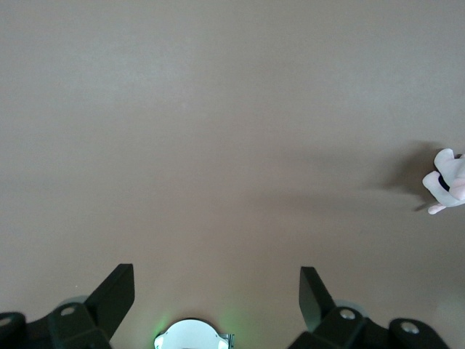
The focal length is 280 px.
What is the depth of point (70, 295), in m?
0.68
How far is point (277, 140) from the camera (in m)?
0.59
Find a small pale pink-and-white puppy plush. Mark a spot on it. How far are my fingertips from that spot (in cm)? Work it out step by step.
Where the fingertips would meet: pixel (216, 284), depth ≈ 16.4 cm
Small pale pink-and-white puppy plush: pixel (447, 182), depth ≈ 55.9 cm
Forward = object depth − fingertip depth = 55.9 − 16.4 = 39.5 cm
Right of the fingertips ≈ 43.6 cm
Down from the fingertips ≈ -5.3 cm
Distance = √(forward² + right² + down²) = √(39.5² + 43.6² + (-5.3)²) = 59.1 cm
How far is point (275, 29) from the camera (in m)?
0.54
